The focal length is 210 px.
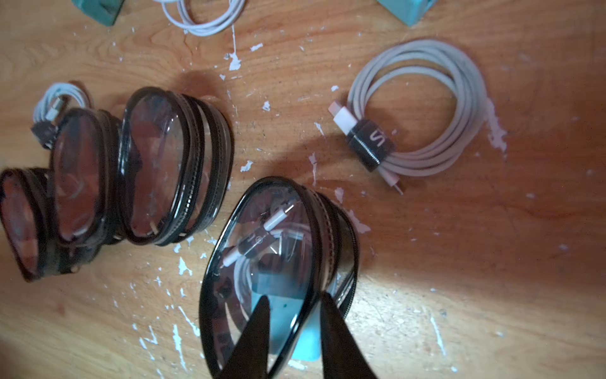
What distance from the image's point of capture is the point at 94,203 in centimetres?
16.2

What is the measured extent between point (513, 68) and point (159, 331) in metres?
0.313

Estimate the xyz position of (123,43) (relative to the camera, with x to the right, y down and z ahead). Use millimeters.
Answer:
(-168, -128, 206)

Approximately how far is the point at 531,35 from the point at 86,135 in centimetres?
30.4

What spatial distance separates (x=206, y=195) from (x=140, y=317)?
5.70 inches

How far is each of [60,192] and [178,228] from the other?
0.123 meters

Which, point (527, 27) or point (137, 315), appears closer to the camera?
point (527, 27)

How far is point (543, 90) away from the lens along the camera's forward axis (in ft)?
0.367

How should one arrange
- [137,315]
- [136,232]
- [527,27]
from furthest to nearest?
[137,315], [136,232], [527,27]

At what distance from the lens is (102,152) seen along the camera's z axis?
163mm

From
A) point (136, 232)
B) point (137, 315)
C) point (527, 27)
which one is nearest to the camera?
point (527, 27)

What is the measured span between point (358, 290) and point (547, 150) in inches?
4.95

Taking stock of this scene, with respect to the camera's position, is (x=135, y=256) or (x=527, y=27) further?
(x=135, y=256)

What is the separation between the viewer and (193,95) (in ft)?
0.590

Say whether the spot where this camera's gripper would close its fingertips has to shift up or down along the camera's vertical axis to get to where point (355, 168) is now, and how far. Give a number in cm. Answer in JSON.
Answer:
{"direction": "up", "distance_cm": 6.1}

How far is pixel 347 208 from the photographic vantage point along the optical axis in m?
0.141

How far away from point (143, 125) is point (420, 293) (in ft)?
0.696

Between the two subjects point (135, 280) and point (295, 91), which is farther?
point (135, 280)

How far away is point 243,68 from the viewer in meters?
0.166

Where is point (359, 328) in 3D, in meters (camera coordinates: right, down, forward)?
(0.042, 0.088, 0.140)

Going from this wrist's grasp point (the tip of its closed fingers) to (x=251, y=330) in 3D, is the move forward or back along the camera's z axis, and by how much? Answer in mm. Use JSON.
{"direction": "back", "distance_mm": 23}

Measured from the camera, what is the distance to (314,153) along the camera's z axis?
0.148m

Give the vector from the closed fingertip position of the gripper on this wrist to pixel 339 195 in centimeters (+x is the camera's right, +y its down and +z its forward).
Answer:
(2.9, -4.4, 4.8)

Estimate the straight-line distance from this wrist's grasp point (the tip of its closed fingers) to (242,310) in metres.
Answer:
0.032

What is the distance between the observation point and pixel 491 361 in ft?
0.384

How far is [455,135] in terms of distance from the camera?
0.117m

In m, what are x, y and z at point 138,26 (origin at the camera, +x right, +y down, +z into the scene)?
(-0.149, -0.139, 0.200)
